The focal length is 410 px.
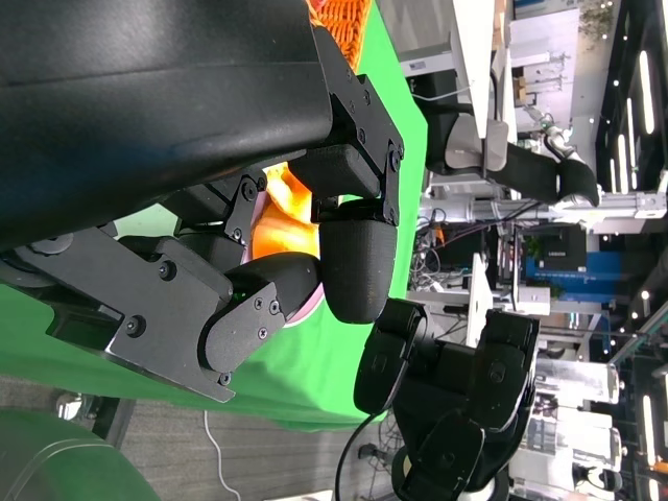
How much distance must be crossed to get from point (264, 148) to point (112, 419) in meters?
1.067

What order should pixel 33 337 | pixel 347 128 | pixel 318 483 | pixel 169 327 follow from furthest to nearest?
pixel 318 483 > pixel 33 337 > pixel 347 128 > pixel 169 327

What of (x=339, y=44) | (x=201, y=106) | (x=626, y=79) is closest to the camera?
(x=201, y=106)

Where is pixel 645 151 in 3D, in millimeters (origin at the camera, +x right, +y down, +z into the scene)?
(4112, -1345, 5419)

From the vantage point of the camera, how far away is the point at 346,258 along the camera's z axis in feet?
0.433

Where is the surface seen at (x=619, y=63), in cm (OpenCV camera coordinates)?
(369.6, -250.2, 532.7)

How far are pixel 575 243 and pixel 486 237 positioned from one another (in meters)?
0.626

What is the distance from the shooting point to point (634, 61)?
17.148 feet

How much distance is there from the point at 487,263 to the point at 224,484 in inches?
103.37

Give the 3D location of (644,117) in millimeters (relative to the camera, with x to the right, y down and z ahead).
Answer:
(4025, -1779, 5321)

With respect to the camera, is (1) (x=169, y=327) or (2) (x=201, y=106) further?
(1) (x=169, y=327)

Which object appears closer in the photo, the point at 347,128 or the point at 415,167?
the point at 347,128

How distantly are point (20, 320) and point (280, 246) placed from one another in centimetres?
19.7

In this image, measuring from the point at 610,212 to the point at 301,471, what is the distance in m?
2.225

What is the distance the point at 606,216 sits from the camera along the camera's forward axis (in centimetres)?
243.2

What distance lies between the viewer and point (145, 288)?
0.270 ft

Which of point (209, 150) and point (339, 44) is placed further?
point (339, 44)

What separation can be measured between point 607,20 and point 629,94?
1004mm

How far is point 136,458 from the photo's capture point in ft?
3.578

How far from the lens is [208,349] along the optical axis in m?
0.092

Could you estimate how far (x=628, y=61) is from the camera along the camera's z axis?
525.7 centimetres

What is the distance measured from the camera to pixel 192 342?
3.54 inches

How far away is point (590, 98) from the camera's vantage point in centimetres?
564.9
